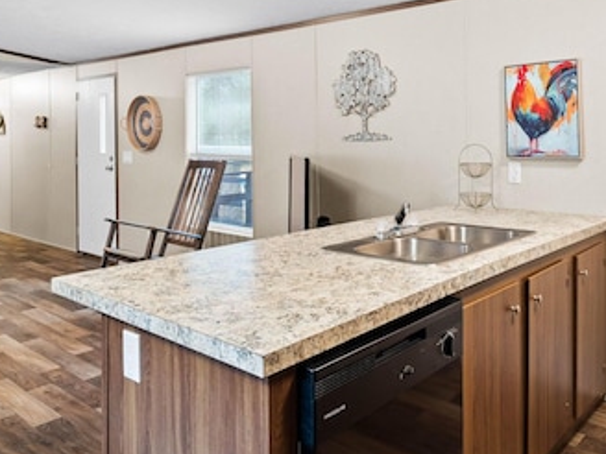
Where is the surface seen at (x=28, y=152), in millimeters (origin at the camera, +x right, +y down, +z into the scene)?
(-3394, -984, 7240)

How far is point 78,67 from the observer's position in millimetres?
6353

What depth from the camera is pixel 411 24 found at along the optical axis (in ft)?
10.9

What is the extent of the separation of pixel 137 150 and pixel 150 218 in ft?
2.31

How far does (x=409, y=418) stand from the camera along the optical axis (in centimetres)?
138

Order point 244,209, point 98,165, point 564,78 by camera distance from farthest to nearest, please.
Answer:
1. point 98,165
2. point 244,209
3. point 564,78

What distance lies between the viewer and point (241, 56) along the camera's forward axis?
14.8ft

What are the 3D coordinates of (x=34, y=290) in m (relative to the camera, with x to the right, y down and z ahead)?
(-2.21, 0.49, 4.99)

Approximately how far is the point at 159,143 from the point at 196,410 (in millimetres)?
4472

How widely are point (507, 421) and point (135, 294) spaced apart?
1.24 metres

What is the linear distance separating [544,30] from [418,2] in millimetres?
849

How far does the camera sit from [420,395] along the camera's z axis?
1.41 m

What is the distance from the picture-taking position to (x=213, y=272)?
5.50ft

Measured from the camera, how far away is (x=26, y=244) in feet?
23.4

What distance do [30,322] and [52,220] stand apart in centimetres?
302

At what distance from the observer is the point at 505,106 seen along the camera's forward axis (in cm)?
294

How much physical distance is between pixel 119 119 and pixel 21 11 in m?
1.72

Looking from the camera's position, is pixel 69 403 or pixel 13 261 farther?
pixel 13 261

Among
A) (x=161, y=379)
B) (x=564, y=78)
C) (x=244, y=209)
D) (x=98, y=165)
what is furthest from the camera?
(x=98, y=165)

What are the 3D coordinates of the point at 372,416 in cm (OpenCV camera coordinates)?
(16, 41, 127)

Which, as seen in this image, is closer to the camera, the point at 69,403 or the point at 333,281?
the point at 333,281

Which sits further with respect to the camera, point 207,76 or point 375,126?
point 207,76

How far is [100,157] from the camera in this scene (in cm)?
610
